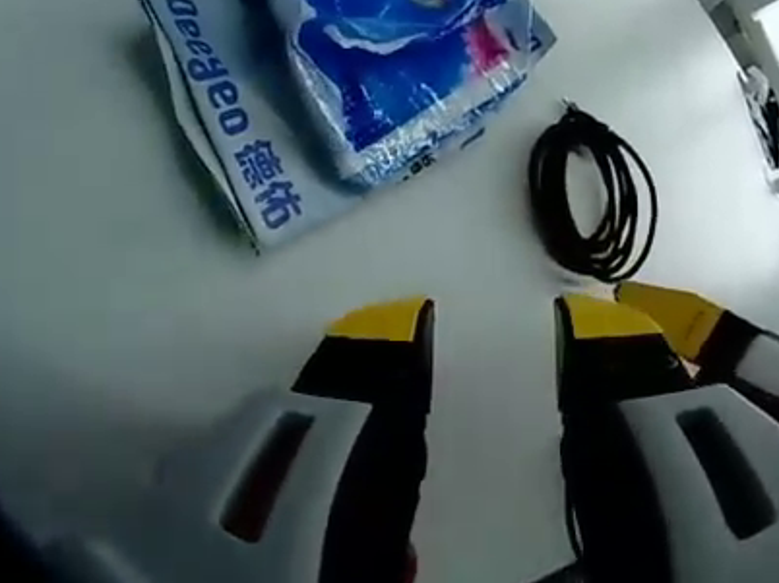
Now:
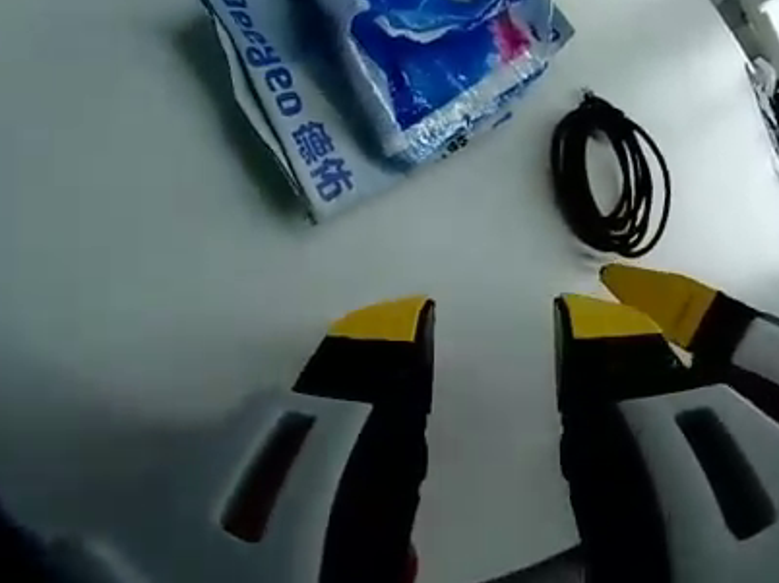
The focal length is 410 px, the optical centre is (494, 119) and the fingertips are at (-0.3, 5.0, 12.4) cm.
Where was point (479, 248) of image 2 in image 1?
[447, 275]
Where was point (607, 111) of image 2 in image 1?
[590, 125]
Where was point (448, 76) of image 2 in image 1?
[414, 89]
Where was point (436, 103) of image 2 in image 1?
[399, 120]
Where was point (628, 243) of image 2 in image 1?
[610, 267]
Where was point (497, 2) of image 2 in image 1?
[469, 9]
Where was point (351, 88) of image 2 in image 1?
[301, 104]
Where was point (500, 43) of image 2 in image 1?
[474, 52]
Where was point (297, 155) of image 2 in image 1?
[241, 178]
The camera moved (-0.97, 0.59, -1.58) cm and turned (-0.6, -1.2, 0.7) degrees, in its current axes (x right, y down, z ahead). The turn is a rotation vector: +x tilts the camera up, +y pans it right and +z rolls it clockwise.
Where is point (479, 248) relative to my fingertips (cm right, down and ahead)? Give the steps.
Same point in image 1: (447, 275)
Lens distortion: too large to triangulate
Depth ~ 18.6 cm
Right of the camera ~ -0.7 cm
Down from the camera ~ 6.1 cm
From the fingertips = (right, down, depth) - fingertips = (-0.7, 6.1, 18.6) - (-0.3, 5.0, 12.4) = (-0.4, 1.1, 6.2) cm
Between the fingers? no
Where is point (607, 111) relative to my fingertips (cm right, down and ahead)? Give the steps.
Same point in image 1: (590, 125)
Lens distortion: small
Without the rotation = (590, 125) rotated by (0.6, 1.2, -0.7) degrees = (599, 119)
Disparity in x = 599 - 607 = -8 px, too small to triangulate
Depth ~ 28.4 cm
Right of the camera ~ 8.0 cm
Down from the camera ~ -0.6 cm
From the fingertips = (right, down, depth) - fingertips = (8.0, -0.6, 28.4) - (-0.3, 5.0, 12.4) = (8.3, -5.6, 16.0) cm
Between the fingers? no
